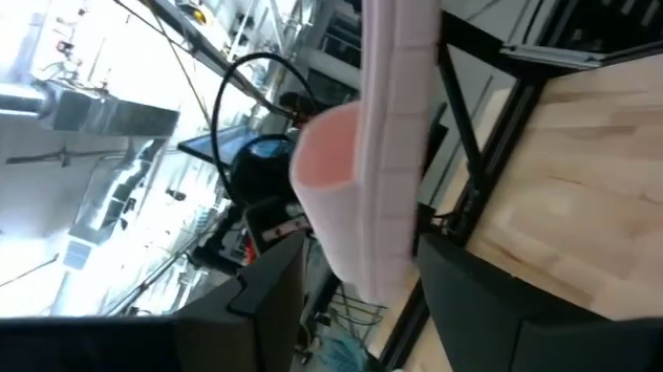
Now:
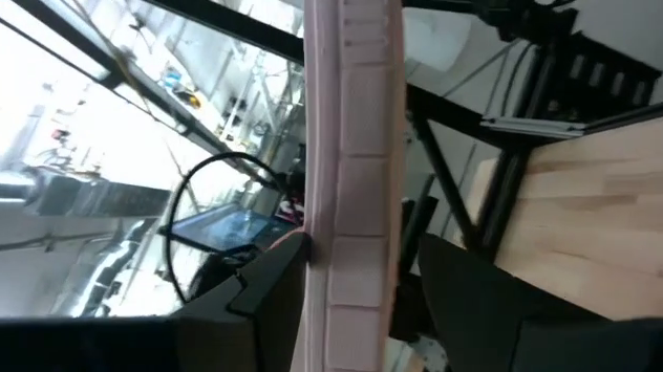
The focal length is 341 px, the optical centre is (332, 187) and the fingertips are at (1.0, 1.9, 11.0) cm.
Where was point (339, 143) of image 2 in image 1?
[394, 35]
